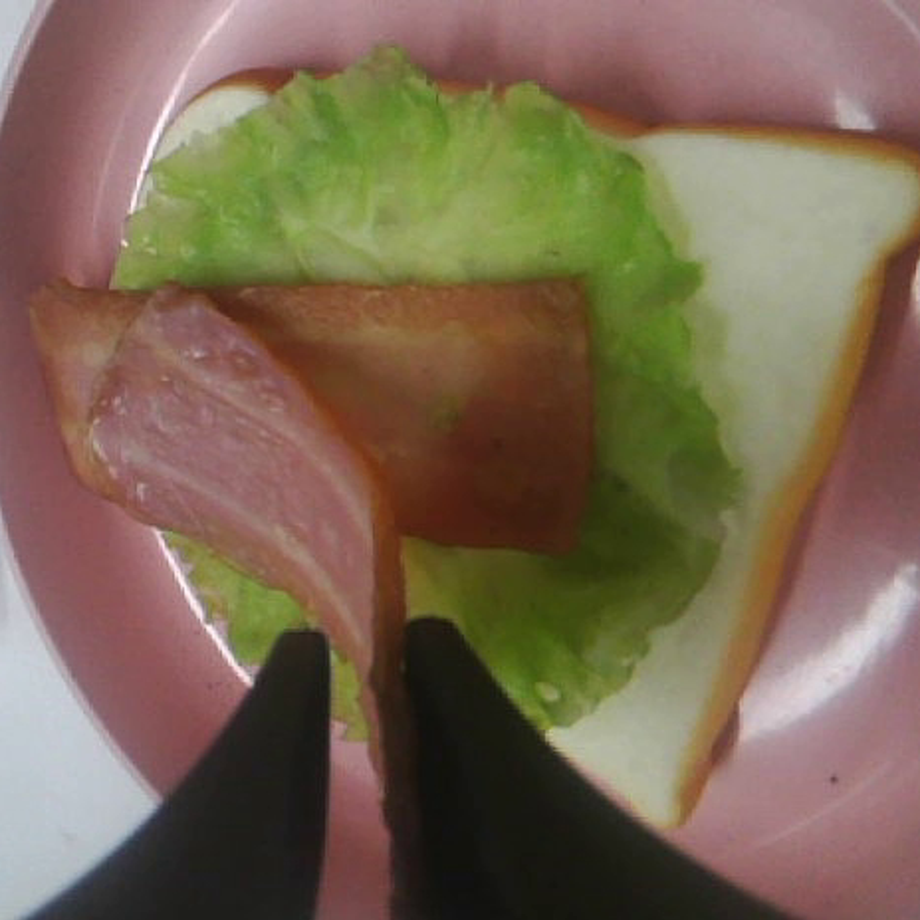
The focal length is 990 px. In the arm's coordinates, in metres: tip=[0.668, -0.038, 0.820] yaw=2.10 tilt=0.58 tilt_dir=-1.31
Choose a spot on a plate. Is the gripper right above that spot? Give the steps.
Plate: at (843, 804)
Spot straight below the gripper: (491, 586)
Gap right in the picture ≈ 0.051 m
Gap up in the picture ≈ -0.031 m
Picture right, in the arm's axes = (cos(yaw), sin(yaw)) = (cos(2.10), sin(2.10)) = (-0.505, 0.863)
Picture up, in the arm's axes = (-sin(yaw), cos(yaw)) = (-0.863, -0.505)
Move = gap right × picture right + gap up × picture up = 0.051 × (-0.505, 0.863) + (-0.031) × (-0.863, -0.505) = (0.001, 0.060) m
New position = tip + move = (0.668, -0.038) + (0.001, 0.060) = (0.669, 0.022) m
Length of the move = √(0.001² + 0.060²) = 0.060 m
Lined up (within 0.02 m)? 0.060 ≥ 0.02, so no
